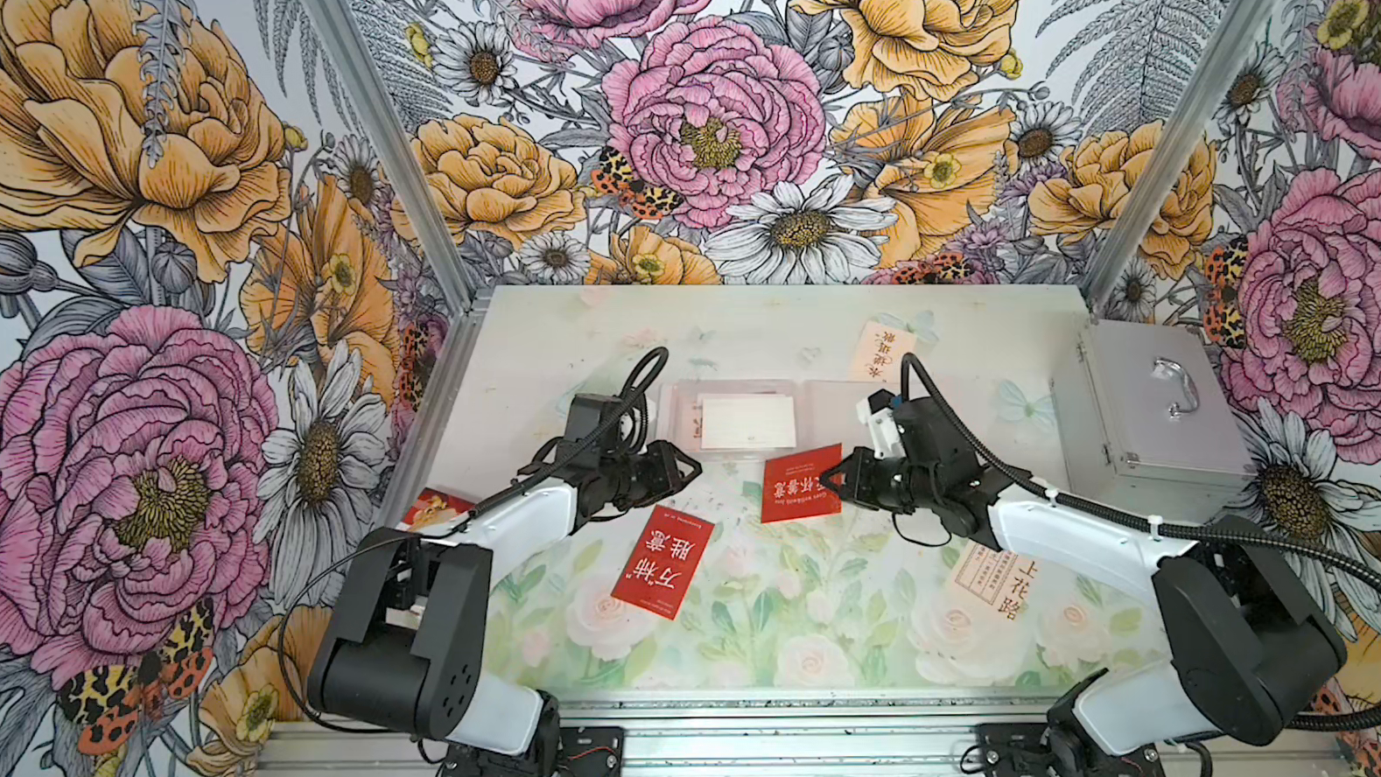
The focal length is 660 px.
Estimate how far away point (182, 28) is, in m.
0.657
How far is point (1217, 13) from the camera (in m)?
0.899
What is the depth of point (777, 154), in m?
1.058
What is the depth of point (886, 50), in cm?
93.6
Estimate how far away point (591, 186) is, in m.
1.102
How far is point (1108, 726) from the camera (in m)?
0.617
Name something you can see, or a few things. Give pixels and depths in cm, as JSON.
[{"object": "red card with white characters", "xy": [659, 572], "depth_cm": 89.9}, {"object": "silver metal case", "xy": [1167, 394], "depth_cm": 91.4}]
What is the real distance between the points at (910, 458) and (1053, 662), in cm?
34.5
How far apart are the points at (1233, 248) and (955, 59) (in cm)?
47.0
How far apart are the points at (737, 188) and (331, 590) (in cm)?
82.7
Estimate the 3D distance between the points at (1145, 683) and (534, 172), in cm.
103.4
